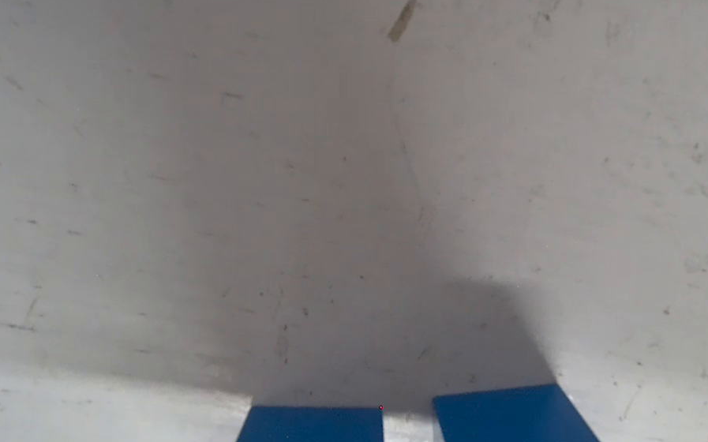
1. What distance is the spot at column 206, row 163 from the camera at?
11.2 cm
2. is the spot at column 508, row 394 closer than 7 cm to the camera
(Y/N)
N
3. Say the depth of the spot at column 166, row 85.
10.9 cm
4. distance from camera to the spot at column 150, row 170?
11.2 cm
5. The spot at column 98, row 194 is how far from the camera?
11.3 cm
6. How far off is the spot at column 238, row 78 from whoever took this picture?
10.9 cm
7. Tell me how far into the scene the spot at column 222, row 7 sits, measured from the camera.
10.7 cm
